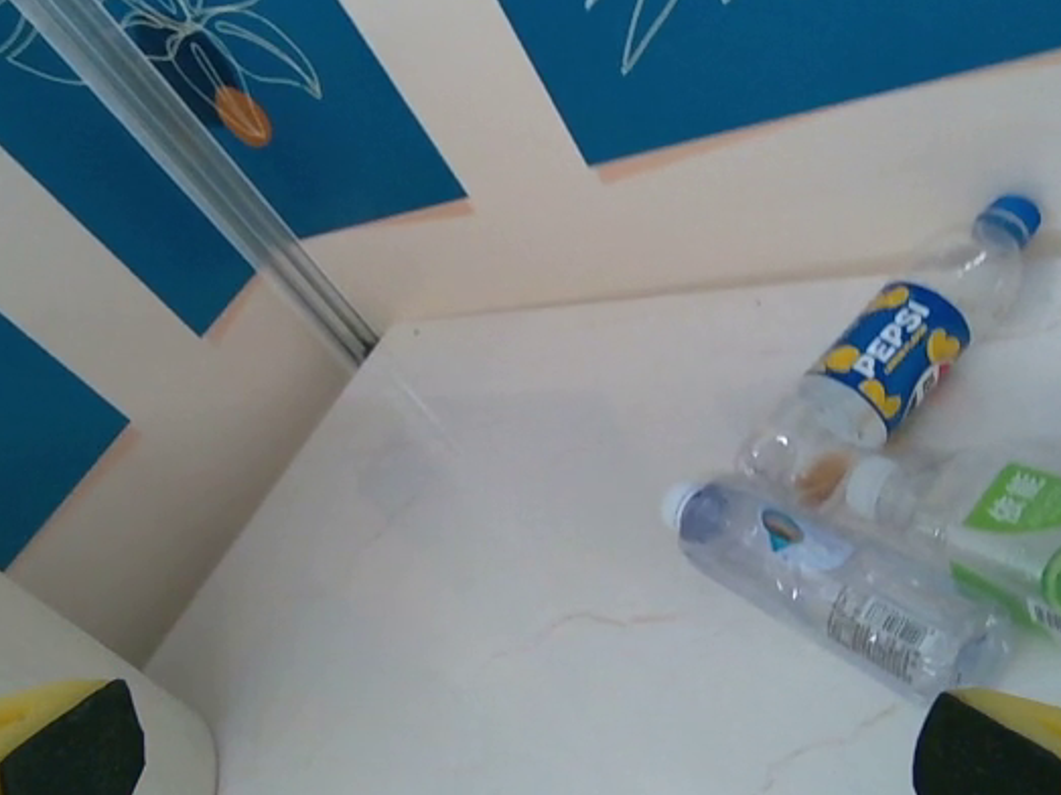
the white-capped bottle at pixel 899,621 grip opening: 0.048m
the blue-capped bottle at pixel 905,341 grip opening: 0.054m
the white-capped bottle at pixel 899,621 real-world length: 0.177m
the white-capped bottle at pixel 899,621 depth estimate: 0.330m
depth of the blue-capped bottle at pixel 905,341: 0.425m
